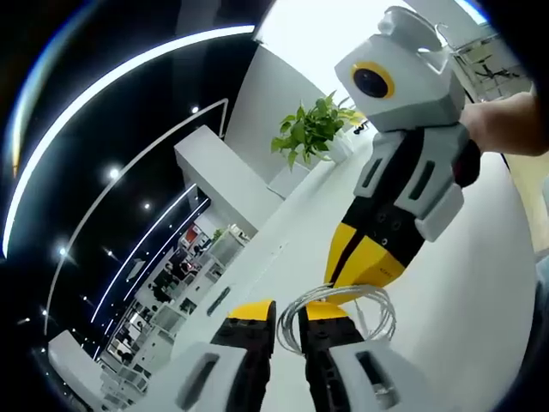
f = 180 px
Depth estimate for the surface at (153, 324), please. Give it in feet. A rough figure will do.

Approx. 5 ft.

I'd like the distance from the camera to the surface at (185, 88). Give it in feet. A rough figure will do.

Approx. 6 ft.

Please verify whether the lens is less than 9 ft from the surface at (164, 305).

Yes.

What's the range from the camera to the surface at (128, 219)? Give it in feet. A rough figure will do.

Approx. 10 ft.

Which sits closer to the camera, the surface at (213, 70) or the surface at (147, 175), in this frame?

The surface at (213, 70).

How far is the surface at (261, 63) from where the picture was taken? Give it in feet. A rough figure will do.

Approx. 6 ft.

